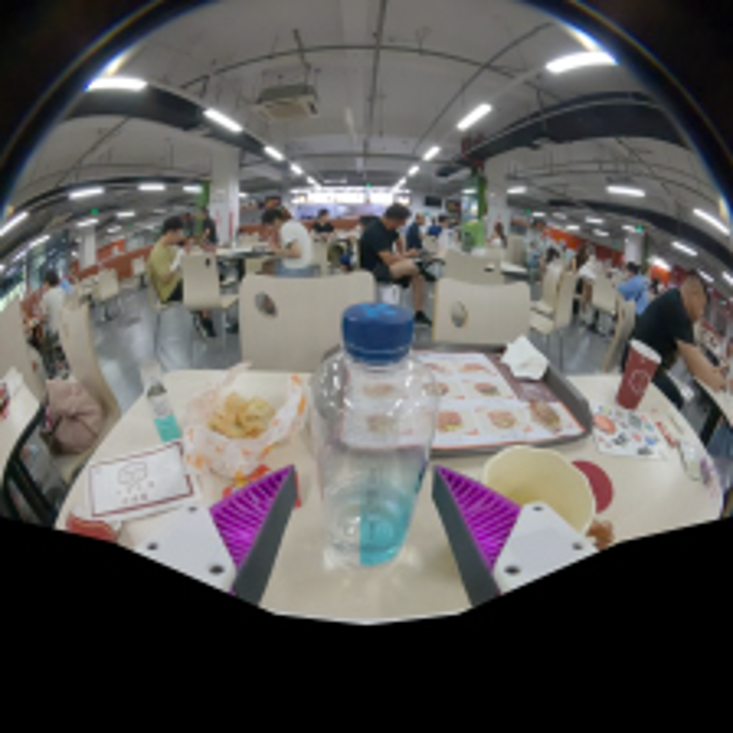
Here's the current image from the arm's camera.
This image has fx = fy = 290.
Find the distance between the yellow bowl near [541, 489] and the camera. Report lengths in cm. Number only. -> 18.1
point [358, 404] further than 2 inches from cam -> Yes.
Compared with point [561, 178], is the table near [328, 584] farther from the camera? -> No.
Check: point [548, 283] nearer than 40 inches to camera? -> No.
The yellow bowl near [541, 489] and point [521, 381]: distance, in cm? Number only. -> 31.3
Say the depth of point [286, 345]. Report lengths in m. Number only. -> 0.689
